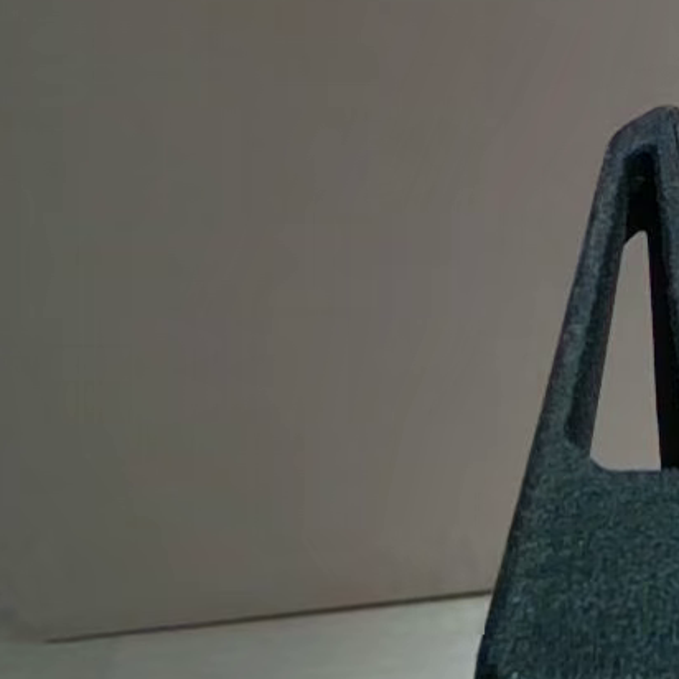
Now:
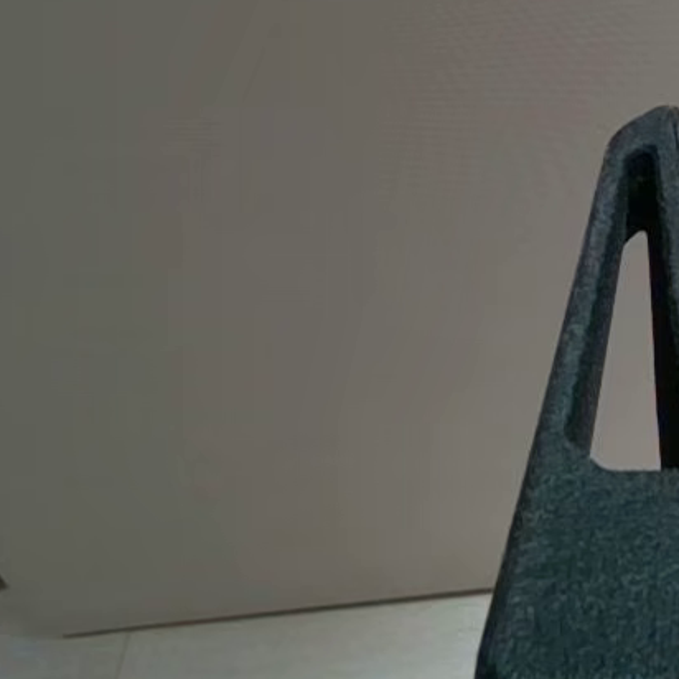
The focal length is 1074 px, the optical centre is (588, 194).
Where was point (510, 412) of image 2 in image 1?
[492, 414]
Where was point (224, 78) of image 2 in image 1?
[203, 81]
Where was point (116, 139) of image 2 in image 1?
[95, 142]
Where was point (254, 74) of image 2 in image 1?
[232, 77]
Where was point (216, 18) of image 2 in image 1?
[194, 22]
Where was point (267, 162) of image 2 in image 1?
[247, 164]
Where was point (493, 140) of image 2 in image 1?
[471, 142]
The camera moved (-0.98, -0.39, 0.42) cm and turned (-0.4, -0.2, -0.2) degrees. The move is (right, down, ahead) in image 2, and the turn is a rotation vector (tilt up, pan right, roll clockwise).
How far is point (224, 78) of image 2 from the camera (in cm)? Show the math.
In image 1: (203, 81)
Lens distortion: small
Without the rotation = (203, 81) rotated by (0.4, 0.2, 0.2) degrees = (207, 72)
Disparity in x = 207 - 224 = -17 px
Pixels from centre = 207 - 588 = -381 px
Depth = (focal length * move right - pixels from centre * move ahead) / disparity = (1074 * (-0.98) - (-381) * 0.42) / (-17) = (-1052.52 - (-160.02)) / (-17) = -892.5 / (-17) = 52.5 cm
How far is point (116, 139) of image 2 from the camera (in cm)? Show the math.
In image 1: (95, 142)
Lens distortion: small
Without the rotation = (95, 142) rotated by (0.4, 0.2, 0.2) degrees = (100, 133)
Disparity in x = 100 - 116 = -16 px
Pixels from centre = 100 - 588 = -488 px
Depth = (focal length * move right - pixels from centre * move ahead) / disparity = (1074 * (-0.98) - (-488) * 0.42) / (-16) = (-1052.52 - (-204.96)) / (-16) = -847.56 / (-16) = 53.0 cm
